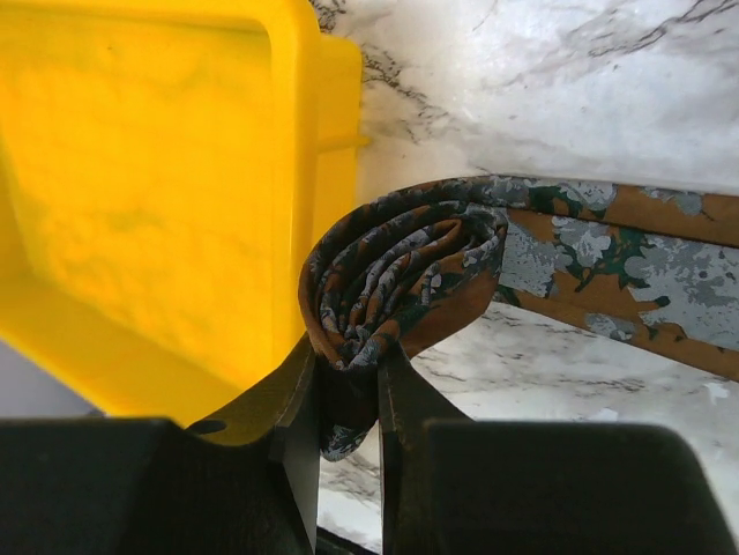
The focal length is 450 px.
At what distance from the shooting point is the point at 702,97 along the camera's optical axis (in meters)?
0.14

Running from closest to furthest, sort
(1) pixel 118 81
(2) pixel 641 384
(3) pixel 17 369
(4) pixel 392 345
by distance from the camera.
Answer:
1. (4) pixel 392 345
2. (2) pixel 641 384
3. (1) pixel 118 81
4. (3) pixel 17 369

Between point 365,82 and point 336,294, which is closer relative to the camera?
point 336,294

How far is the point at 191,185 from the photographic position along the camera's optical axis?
0.27 m

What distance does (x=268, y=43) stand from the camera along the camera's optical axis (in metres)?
0.21

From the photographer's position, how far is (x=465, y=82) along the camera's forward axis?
0.17m

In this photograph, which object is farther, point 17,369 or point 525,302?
point 17,369

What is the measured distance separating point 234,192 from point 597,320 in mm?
191

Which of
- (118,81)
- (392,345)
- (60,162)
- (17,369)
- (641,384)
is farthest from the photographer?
(17,369)

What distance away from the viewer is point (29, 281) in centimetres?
41.7

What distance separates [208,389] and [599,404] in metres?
0.25

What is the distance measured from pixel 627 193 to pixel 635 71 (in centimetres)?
3.9

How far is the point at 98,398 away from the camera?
0.30 meters

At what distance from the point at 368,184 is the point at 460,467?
0.19 meters

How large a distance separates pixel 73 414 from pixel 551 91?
0.55m

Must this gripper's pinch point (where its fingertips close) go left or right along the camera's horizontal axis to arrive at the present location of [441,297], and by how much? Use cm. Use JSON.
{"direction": "right", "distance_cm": 2.6}

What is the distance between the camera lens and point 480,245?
0.432 ft

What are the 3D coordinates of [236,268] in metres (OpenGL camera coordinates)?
(-0.083, 0.009, -0.272)

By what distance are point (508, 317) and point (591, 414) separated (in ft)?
0.18

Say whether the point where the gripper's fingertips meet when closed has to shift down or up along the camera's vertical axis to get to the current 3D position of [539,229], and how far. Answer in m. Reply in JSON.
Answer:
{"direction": "up", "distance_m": 0.038}

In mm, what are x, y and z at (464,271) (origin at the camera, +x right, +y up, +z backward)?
(26, 3, -128)

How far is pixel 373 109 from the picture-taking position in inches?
7.62

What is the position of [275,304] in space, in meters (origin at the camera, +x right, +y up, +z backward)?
(-0.038, -0.008, -0.176)

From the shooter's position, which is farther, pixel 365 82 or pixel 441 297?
pixel 365 82

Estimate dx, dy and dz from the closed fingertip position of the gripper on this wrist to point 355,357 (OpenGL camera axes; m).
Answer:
(0.002, 0.000, 0.036)

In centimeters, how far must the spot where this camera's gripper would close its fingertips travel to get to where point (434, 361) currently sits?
8.6

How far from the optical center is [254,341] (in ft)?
0.94
